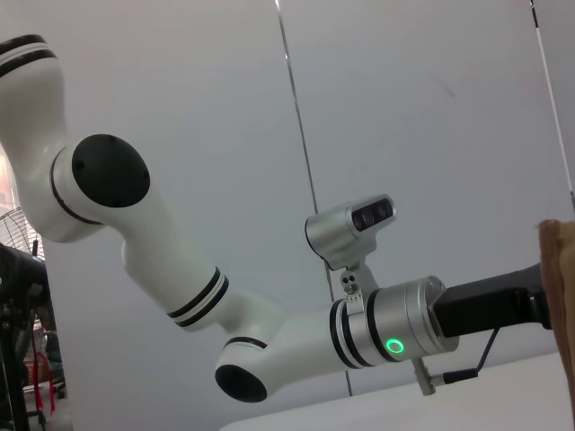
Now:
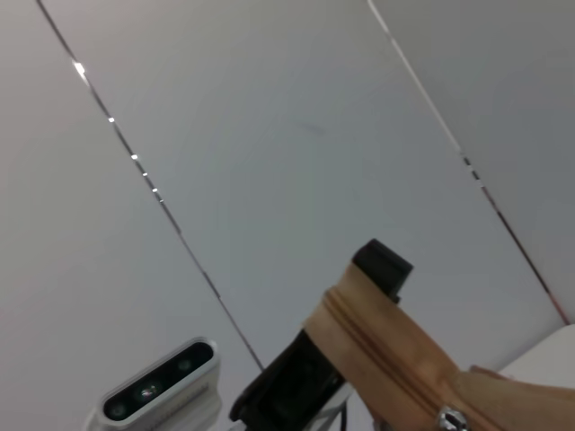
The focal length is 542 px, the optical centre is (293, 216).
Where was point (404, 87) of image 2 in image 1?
[539, 87]
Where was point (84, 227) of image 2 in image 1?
[227, 100]
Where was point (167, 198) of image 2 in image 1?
[303, 103]
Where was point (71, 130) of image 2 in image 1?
[247, 16]
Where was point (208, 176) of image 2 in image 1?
[344, 98]
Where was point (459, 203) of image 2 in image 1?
[550, 205]
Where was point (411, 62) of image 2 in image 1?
[554, 67]
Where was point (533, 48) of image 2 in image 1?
out of view
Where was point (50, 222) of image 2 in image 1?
[203, 85]
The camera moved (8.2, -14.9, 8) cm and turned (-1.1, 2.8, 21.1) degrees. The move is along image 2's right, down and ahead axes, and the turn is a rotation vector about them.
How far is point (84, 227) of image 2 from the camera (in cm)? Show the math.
Match in image 1: (227, 100)
Lens distortion: small
Corrected for the turn = (227, 100) rotated by (1.1, -2.8, -21.1) degrees = (160, 125)
Parallax in y = 125 - 227 = -102 px
Pixels from centre = 125 - 216 = -91 px
Depth = (focal length * move down - pixels from centre * move ahead) / parallax = (542 * (-14.9) - (-91) * 8) / (-102) = (-8075.8 - (-728)) / (-102) = -7347.8 / (-102) = 72.0 cm
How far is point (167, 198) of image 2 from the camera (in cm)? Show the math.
Match in image 1: (303, 103)
Lens distortion: small
Corrected for the turn = (303, 103) rotated by (1.1, -2.8, -21.1) degrees = (234, 101)
Parallax in y = 101 - 198 = -97 px
Pixels from centre = 101 - 216 = -115 px
Depth = (focal length * move down - pixels from centre * move ahead) / parallax = (542 * (-14.9) - (-115) * 8) / (-97) = (-8075.8 - (-920)) / (-97) = -7155.8 / (-97) = 73.8 cm
